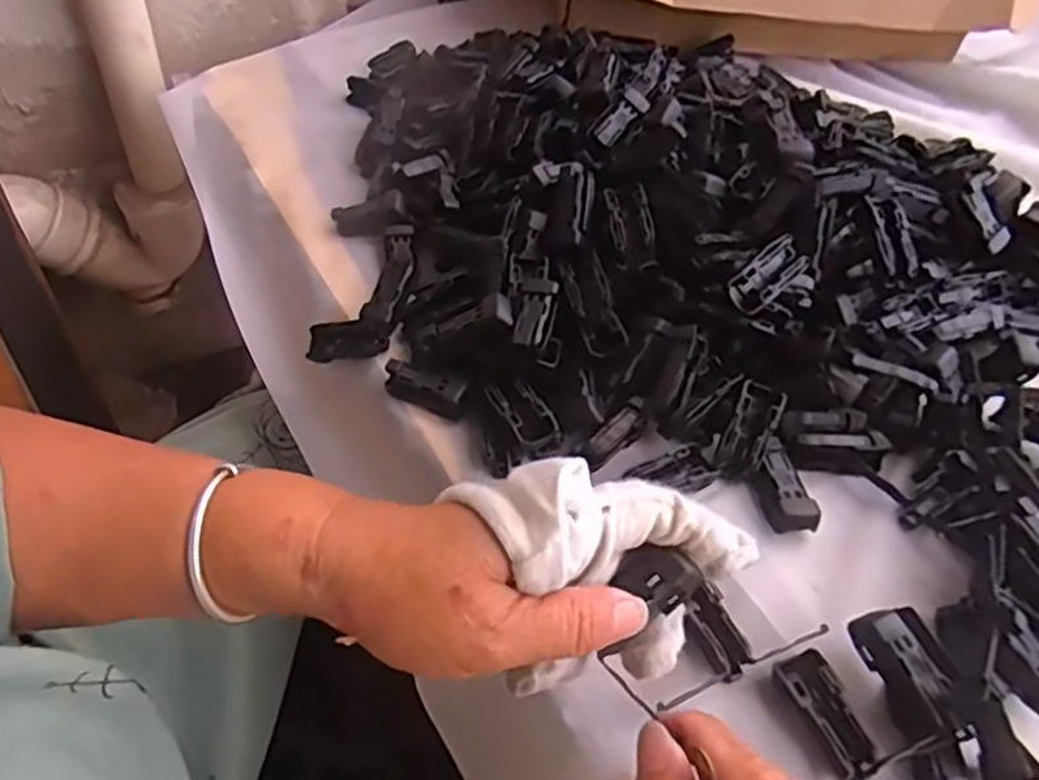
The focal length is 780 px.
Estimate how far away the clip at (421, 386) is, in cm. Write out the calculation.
Edges: (385, 383), (463, 410)
True span ≈ 4.5 cm
Span in pixels = sqrt((463 - 385)^2 + (410 - 383)^2) = 83 px
Distance from the camera = focal length * true span / span in pixels = 780 * 4.5 / 83 = 42.3 cm
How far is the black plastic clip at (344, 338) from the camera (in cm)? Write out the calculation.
Edges: (309, 344), (390, 336)
True span ≈ 4.7 cm
Span in pixels = sqrt((390 - 309)^2 + (344 - 336)^2) = 81 px
Distance from the camera = focal length * true span / span in pixels = 780 * 4.7 / 81 = 45.3 cm
